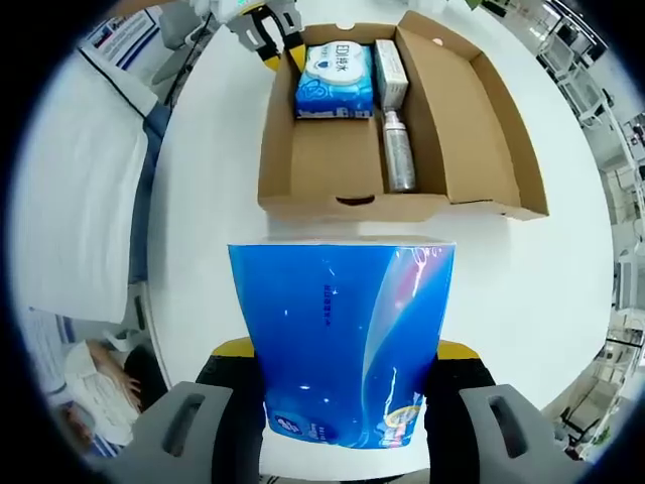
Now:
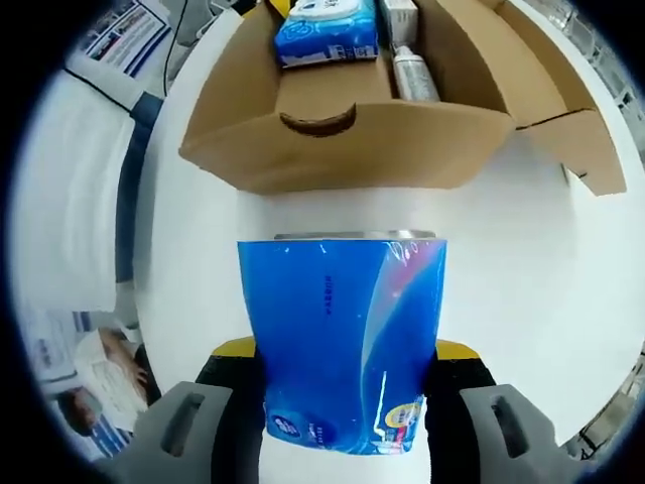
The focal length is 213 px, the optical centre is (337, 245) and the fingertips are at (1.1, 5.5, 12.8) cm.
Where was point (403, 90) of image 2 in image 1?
[389, 155]
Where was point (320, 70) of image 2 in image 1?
[326, 123]
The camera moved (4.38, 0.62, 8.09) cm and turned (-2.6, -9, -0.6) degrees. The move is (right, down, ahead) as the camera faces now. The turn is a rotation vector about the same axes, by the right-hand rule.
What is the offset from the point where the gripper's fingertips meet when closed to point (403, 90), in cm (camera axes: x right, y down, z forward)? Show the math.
Match in image 1: (389, 155)
Lens distortion: too large to triangulate
Depth by eye ≈ 12.2 cm
Right of the camera ≈ 4.9 cm
Down from the camera ≈ -11.6 cm
From the fingertips = (right, down, depth) - fingertips = (4.9, -11.6, 12.2) - (1.1, 5.5, 12.8) = (3.8, -17.1, -0.6) cm
Is that point where the fingertips would close? no
